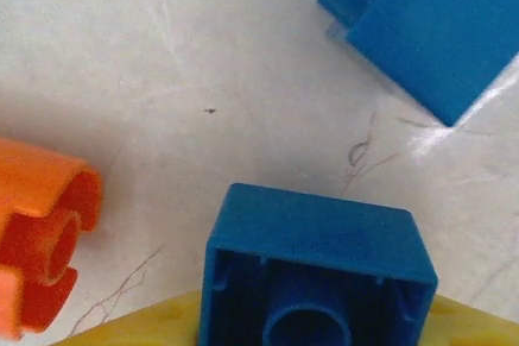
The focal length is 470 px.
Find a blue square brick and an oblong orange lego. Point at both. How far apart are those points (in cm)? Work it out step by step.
Blue square brick: pixel (320, 284), depth ≈ 7.2 cm
Oblong orange lego: pixel (8, 205), depth ≈ 7.4 cm
Gap in the image plane ≈ 5.1 cm
Depth gap = 7.4 - 7.2 = 0.2 cm
Total distance = sqrt(gap in the image plane^2 + depth gap^2) = sqrt(5.1^2 + 0.2^2) = 5.1 cm
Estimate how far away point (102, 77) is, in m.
0.089
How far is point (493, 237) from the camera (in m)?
0.100
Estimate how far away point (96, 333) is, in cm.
7.2
